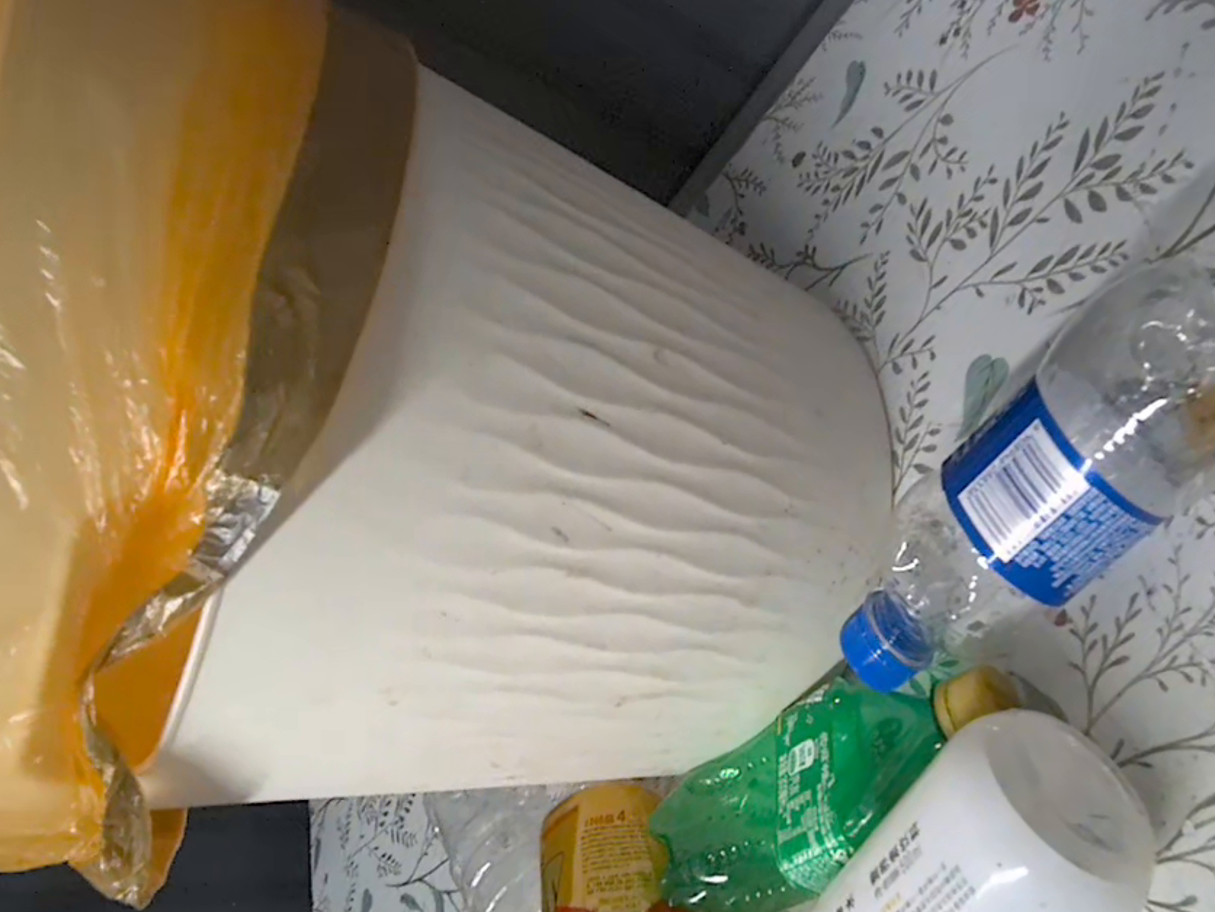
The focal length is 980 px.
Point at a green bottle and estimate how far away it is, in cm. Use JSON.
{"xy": [762, 824], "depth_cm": 37.2}
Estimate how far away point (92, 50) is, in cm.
20.6
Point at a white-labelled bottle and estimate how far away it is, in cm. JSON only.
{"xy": [1004, 872], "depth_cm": 25.2}
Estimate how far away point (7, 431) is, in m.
0.19
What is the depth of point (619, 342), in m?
0.30
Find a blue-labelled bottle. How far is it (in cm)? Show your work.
Position in the image: (1169, 374)
Edge pixels: (1010, 395), (1135, 545)
Span in the image = √((1135 − 1010)² + (545 − 395)²) = 195 px
True span ≈ 5.4 cm
Depth = focal length × true span / span in the image = 980 × 5.4 / 195 = 27.1 cm
